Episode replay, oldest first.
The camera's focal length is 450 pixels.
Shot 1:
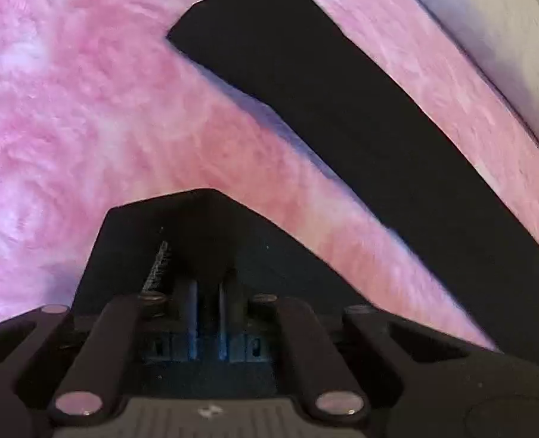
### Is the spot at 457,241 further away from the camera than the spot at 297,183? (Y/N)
Y

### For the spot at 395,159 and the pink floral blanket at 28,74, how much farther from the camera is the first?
approx. 19.6 cm

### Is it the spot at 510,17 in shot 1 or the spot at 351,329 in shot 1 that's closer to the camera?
the spot at 351,329 in shot 1

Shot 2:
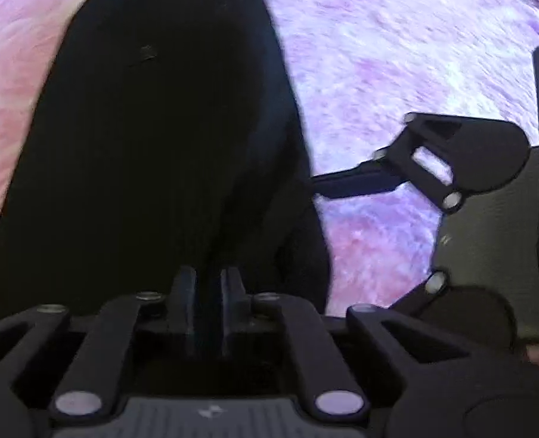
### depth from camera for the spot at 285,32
approx. 35.4 cm

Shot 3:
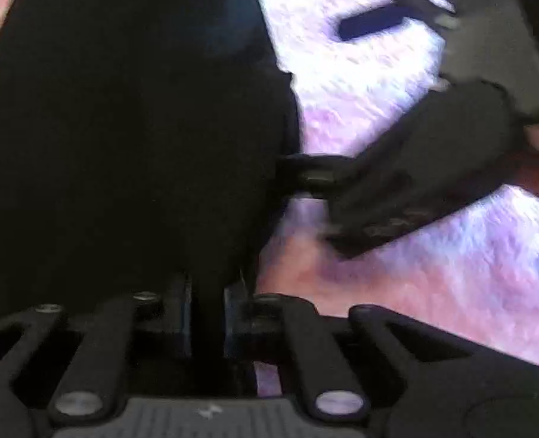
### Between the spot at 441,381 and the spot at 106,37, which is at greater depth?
the spot at 106,37

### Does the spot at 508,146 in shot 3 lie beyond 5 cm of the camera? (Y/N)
Y

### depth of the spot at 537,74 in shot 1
approx. 69.3 cm

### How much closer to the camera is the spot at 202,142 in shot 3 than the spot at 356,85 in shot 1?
21.3 cm

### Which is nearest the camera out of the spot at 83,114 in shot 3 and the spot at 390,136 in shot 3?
the spot at 390,136 in shot 3

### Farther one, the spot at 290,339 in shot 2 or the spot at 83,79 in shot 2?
the spot at 83,79 in shot 2

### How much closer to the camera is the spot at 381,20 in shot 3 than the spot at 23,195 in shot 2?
3.9 cm

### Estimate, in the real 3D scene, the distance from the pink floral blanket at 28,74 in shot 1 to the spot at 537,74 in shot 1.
approx. 83.0 cm

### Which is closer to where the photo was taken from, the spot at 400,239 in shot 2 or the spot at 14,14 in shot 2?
the spot at 400,239 in shot 2

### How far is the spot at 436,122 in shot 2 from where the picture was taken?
approx. 18.1 cm

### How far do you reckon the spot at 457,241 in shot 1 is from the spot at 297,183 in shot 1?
approx. 21.9 cm

